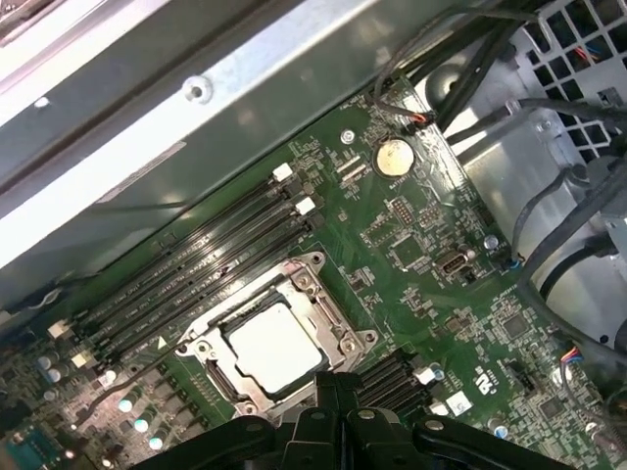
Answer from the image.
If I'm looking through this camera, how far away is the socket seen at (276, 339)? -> 22.1 cm
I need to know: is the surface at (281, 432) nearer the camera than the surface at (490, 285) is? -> Yes
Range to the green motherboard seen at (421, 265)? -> 22.5 cm
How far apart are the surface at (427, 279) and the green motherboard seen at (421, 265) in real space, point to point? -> 0.9 cm
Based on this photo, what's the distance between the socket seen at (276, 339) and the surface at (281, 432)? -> 11.3 cm
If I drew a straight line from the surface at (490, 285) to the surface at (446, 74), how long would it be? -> 12.7 cm
